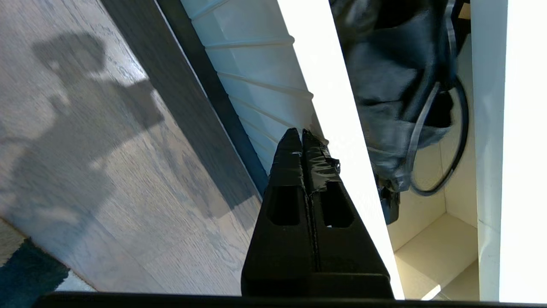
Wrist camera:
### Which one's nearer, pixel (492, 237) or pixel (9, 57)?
Between pixel (492, 237) and pixel (9, 57), the lens is nearest to pixel (492, 237).

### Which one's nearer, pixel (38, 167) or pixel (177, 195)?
Between pixel (38, 167) and pixel (177, 195), the lens is nearest to pixel (38, 167).

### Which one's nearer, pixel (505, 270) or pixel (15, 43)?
Between pixel (505, 270) and pixel (15, 43), the lens is nearest to pixel (505, 270).

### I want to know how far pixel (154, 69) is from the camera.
The z-distance from the camera to pixel (154, 69) is 44.2 cm.

